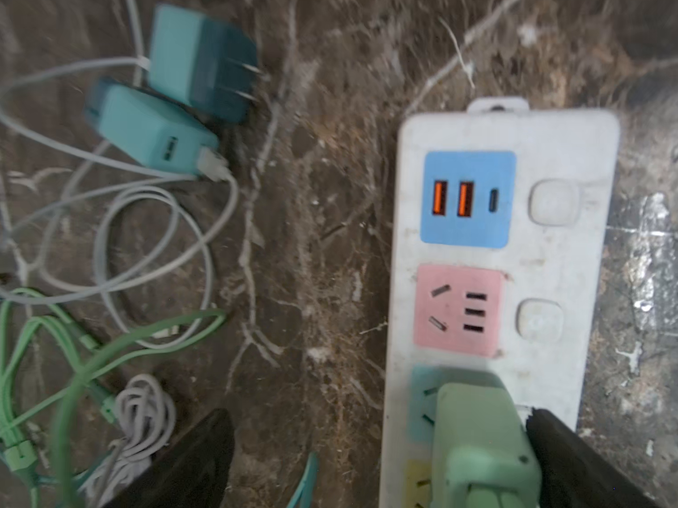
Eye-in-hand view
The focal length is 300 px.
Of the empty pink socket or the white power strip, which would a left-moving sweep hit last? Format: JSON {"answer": "the empty pink socket"}
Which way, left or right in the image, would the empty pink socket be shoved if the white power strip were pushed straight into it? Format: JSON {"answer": "left"}
